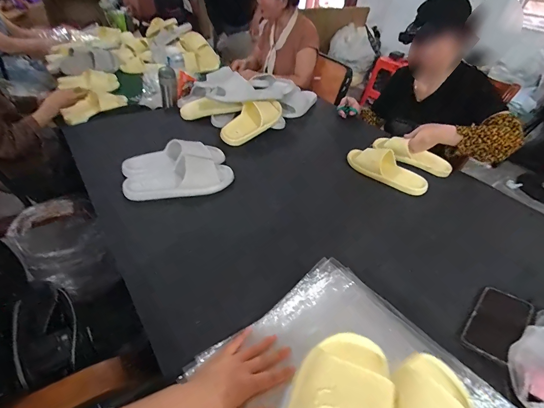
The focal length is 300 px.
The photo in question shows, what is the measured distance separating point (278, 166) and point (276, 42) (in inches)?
48.51

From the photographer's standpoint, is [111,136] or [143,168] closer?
[143,168]

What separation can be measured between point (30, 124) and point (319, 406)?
126.0cm

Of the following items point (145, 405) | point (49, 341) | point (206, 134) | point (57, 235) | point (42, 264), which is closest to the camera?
point (145, 405)

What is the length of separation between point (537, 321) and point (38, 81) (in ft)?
7.876

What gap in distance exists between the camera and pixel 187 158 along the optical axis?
31.76 inches

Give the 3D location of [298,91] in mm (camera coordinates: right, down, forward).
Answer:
(105, -449, 1209)

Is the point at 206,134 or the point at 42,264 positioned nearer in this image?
the point at 42,264

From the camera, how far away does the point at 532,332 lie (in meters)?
0.476

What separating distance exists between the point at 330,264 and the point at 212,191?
37.0cm

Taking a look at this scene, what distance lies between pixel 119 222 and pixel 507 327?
0.878 meters

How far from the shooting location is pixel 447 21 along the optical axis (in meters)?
1.065

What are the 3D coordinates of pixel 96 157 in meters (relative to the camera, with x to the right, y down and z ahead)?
(-0.628, -0.168, 1.081)

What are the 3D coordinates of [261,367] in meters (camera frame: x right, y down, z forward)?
(-0.016, 0.240, 0.444)

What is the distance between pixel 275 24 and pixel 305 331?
180.0cm

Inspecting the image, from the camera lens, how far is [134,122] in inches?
42.94

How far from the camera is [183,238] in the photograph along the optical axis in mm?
826

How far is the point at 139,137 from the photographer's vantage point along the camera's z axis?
1.099 metres

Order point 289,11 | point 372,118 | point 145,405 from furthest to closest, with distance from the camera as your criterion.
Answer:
point 289,11 → point 372,118 → point 145,405

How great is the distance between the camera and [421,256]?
28.42 inches

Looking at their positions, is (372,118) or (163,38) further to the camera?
(163,38)

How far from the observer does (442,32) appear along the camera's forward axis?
1.064 metres

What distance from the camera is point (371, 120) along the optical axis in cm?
136.2
